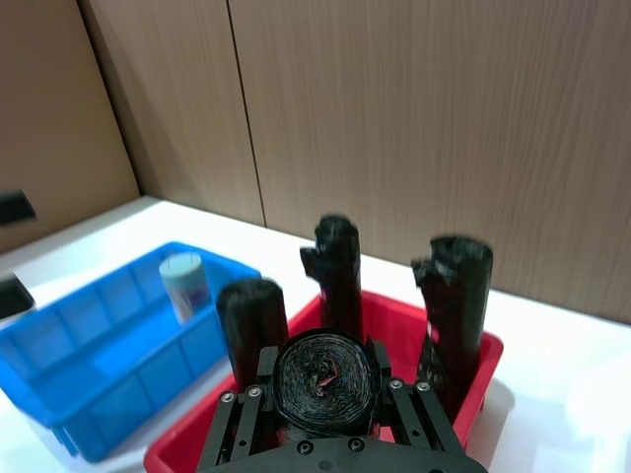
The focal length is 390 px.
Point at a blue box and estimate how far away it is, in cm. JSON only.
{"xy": [93, 364], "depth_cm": 44.1}
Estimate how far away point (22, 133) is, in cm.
70.5
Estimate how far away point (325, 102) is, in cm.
52.5
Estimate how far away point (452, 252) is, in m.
0.284
